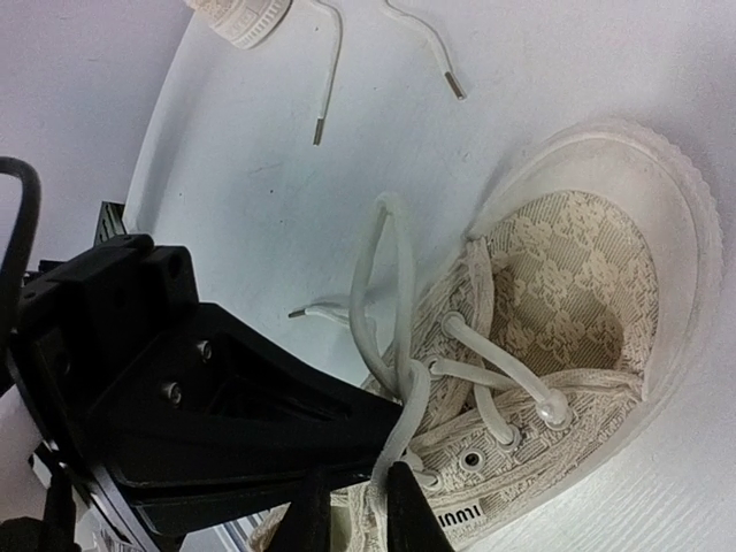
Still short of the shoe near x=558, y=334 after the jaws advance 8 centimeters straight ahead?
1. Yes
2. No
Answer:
2
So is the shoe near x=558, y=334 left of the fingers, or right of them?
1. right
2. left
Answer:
1
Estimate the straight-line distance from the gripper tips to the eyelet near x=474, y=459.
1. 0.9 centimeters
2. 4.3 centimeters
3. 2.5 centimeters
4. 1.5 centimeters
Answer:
2
